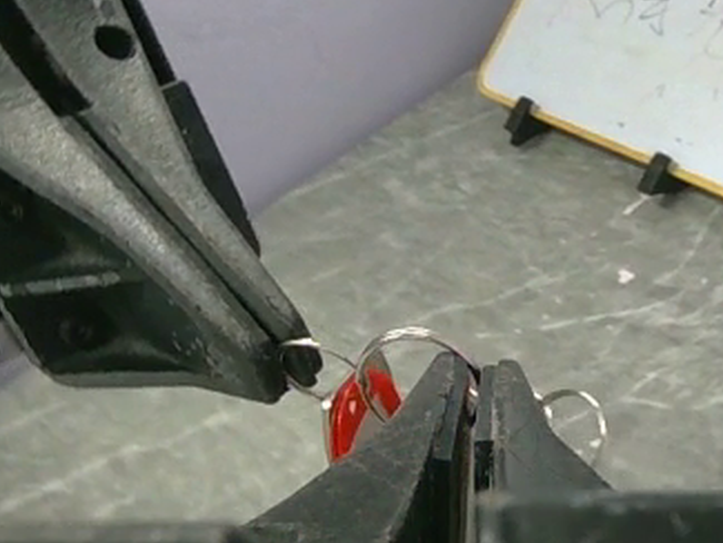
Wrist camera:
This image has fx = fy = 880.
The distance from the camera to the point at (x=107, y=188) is 17cm.
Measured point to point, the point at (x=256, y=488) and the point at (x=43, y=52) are 42cm apart.
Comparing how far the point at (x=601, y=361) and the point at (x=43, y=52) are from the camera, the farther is the point at (x=601, y=361).
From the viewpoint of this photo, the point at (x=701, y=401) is 48cm away.
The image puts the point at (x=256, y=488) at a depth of 56cm.
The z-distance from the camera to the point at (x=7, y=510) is 63cm.
